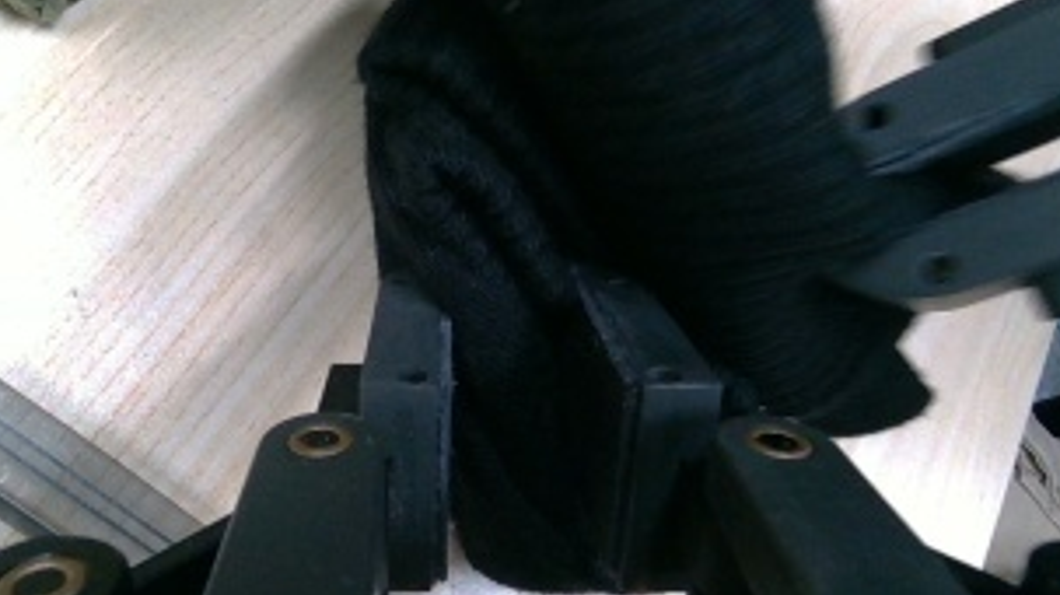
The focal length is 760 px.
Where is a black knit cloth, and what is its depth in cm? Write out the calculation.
Location: (596, 61)
Edges: (424, 284), (853, 158)
Apparent size = sqrt((853 - 424)^2 + (284 - 158)^2) = 447 px
Real size: about 4.8 cm
Distance = focal length * real size / apparent size = 760 * 4.8 / 447 = 8.2 cm
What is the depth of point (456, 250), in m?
0.084
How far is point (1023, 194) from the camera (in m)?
0.076
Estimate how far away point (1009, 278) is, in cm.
7.7
